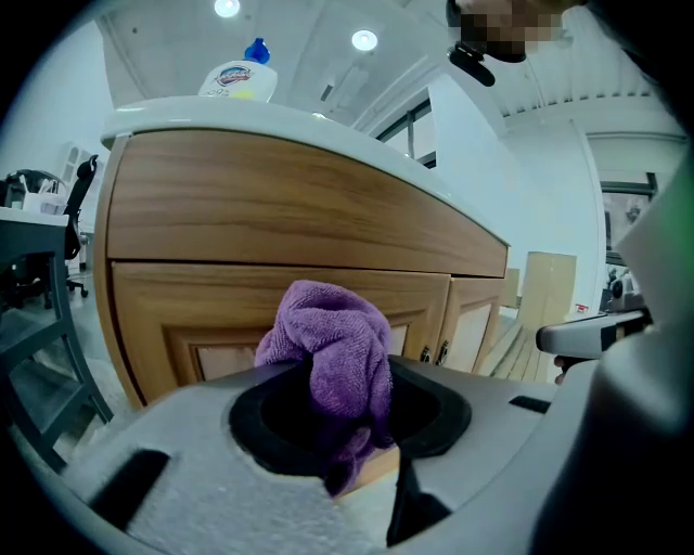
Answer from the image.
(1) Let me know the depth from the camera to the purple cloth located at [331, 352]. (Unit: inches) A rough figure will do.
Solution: 3 inches
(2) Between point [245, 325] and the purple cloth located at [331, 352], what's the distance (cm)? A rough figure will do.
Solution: 5 centimeters
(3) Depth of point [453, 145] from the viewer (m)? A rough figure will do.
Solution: 2.03 meters
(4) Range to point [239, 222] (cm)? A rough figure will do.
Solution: 7 centimeters
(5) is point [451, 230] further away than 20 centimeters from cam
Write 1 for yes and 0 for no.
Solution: 0
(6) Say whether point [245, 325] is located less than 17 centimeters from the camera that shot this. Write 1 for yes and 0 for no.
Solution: 1
